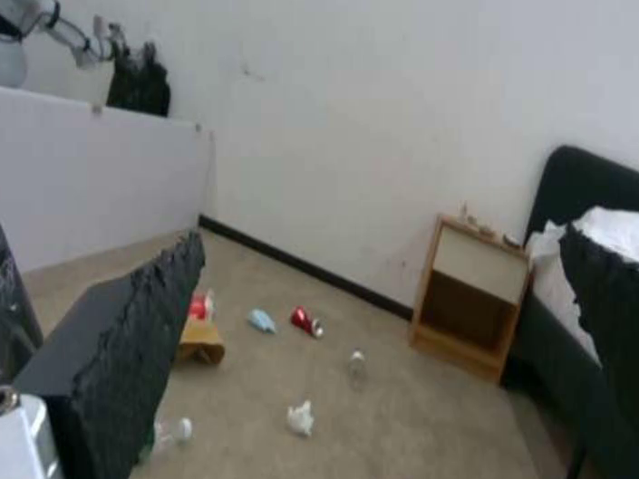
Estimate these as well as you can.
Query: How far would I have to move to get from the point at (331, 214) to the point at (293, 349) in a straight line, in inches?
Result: approx. 33.0in
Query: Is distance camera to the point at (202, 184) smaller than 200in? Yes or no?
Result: yes
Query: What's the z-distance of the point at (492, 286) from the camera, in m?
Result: approx. 1.801m
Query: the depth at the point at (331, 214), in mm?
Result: approx. 2238mm
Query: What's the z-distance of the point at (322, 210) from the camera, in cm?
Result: approx. 224.6cm
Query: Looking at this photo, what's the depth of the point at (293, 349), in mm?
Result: approx. 1505mm
